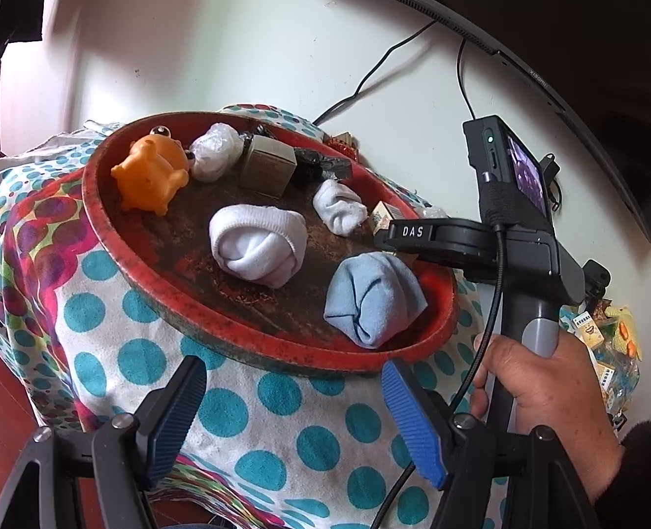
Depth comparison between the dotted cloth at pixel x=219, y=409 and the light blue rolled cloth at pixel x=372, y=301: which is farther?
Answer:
the light blue rolled cloth
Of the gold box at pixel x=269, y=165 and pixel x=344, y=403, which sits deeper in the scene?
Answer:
the gold box at pixel x=269, y=165
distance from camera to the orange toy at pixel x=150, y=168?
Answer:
about 6.4 in
